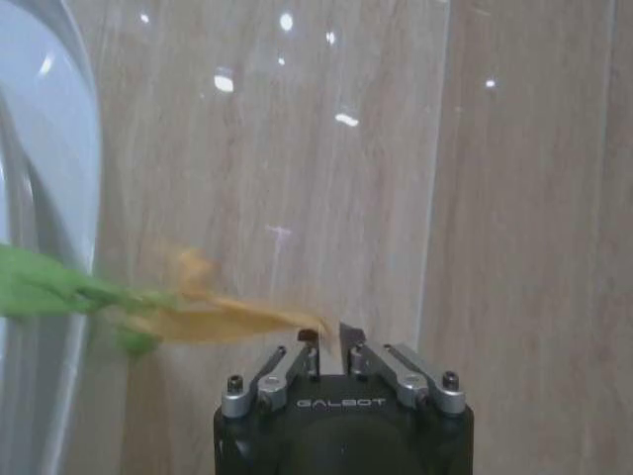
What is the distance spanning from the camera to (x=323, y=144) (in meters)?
0.487

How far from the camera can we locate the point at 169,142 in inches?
18.12

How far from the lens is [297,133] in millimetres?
483

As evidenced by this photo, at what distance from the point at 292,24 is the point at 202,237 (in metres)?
0.281

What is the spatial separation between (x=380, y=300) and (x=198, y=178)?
0.990 feet

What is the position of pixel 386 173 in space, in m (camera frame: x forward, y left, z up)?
(0.497, -0.102, 0.076)

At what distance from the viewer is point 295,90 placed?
0.487 m

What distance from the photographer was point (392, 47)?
1.673 feet

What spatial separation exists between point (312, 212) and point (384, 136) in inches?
5.73

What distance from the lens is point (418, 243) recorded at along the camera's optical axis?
495 mm

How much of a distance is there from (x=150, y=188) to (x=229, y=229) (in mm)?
120

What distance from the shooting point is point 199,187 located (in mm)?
463

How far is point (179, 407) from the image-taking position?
0.377 meters

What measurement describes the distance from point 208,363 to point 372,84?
1.269 feet

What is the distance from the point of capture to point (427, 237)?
1.627 feet

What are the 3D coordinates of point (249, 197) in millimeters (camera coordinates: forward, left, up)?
(470, 104, 45)

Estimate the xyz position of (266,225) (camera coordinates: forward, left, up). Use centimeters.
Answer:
(47.1, 8.0, 1.5)

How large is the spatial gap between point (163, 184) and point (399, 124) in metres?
0.362
